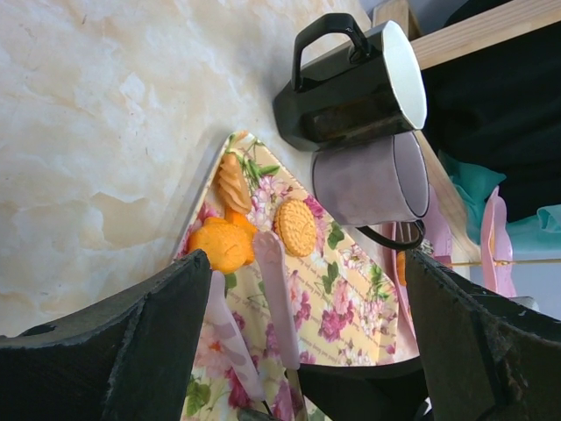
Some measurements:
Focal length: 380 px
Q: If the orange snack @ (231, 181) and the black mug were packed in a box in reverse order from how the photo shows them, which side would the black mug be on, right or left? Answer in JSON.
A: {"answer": "left"}
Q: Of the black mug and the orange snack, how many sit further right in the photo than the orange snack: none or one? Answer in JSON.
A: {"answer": "one"}
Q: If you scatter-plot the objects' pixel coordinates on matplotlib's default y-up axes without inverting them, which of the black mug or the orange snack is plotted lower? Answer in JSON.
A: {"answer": "the black mug"}
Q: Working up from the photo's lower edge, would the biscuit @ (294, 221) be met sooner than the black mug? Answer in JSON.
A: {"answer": "yes"}
